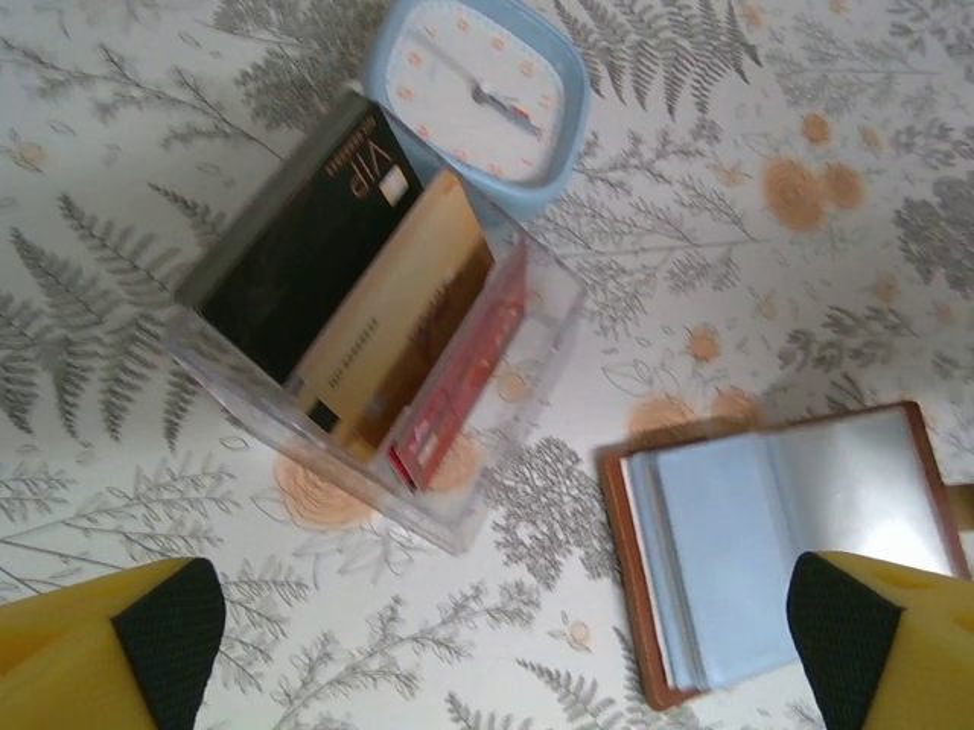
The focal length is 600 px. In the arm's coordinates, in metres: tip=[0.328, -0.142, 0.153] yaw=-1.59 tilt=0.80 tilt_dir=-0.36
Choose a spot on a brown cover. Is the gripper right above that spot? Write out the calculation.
Brown cover: at (661, 695)
Spot straight below the gripper: (381, 563)
Error right in the image ≈ 0.112 m
Error up in the image ≈ -0.053 m
Image right, in the arm's axes = (cos(yaw), sin(yaw)) = (cos(-1.59), sin(-1.59)) = (-0.019, -1.000)
Image up, in the arm's axes = (-sin(yaw), cos(yaw)) = (1.000, -0.019)
Move = error right · image right + error up · image up = 0.112 · (-0.019, -1.000) + (-0.053) · (1.000, -0.019) = (-0.055, -0.111) m
Target = tip + move = (0.328, -0.142) + (-0.055, -0.111) = (0.273, -0.253) m
Length of the move = √((-0.055)² + (-0.111)²) = 0.124 m
Lined up (within 0.02 m)? 0.124 ≥ 0.02, so no
